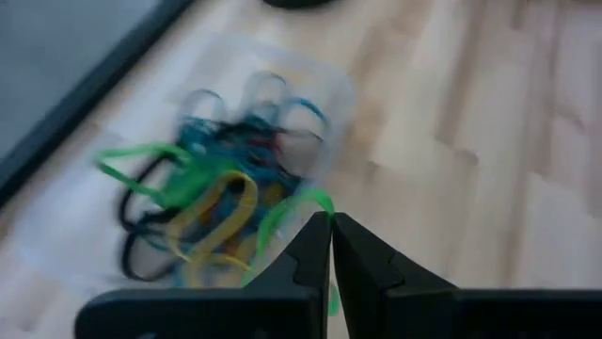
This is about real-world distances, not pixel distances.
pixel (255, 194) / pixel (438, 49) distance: 265 millimeters.
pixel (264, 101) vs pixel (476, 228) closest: Pixel (476, 228).
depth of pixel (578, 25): 341 millimeters.
